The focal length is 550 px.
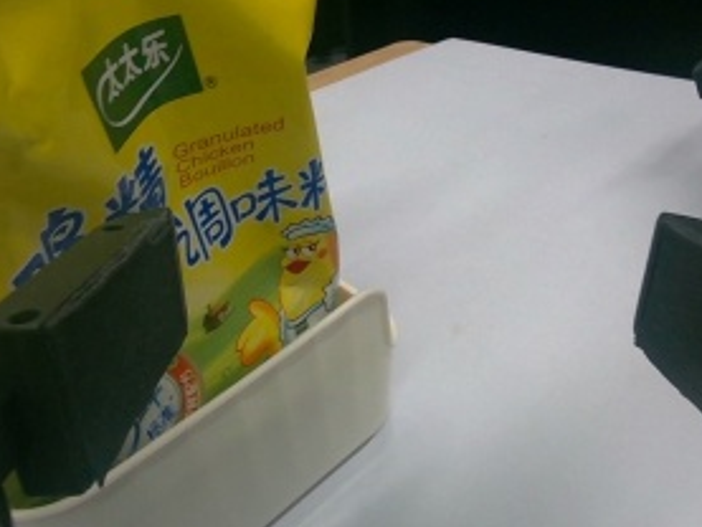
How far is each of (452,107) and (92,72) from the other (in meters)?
0.462

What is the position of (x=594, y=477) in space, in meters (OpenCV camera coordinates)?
(0.098, 0.086, 0.216)

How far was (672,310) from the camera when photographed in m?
0.087

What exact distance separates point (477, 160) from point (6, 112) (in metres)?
0.378

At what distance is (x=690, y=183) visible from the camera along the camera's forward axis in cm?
38.8

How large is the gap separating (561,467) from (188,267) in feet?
0.549

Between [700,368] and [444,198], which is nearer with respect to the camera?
[700,368]

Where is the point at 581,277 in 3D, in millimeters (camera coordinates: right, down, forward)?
(136, 8, 316)

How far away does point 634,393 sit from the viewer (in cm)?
24.6

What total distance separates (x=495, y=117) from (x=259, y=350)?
1.324 ft

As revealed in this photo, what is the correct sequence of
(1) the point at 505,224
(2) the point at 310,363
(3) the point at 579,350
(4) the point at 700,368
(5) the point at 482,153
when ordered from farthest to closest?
(5) the point at 482,153 > (1) the point at 505,224 > (3) the point at 579,350 > (2) the point at 310,363 > (4) the point at 700,368

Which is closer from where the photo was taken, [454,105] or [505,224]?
[505,224]

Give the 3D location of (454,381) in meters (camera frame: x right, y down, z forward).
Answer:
(0.050, 0.057, 0.262)

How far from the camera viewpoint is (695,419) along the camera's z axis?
23.3 cm

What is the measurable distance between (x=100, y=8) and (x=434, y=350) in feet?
0.694

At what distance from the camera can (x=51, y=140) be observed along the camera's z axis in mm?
122

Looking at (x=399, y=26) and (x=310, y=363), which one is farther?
(x=399, y=26)

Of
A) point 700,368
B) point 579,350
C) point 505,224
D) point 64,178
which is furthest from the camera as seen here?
point 505,224

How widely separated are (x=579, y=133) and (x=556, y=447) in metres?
0.333

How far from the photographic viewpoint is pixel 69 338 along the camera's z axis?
69 millimetres

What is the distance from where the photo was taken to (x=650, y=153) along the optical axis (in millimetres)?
431

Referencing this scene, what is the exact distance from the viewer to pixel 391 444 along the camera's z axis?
0.237 meters

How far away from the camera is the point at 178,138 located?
0.145 meters
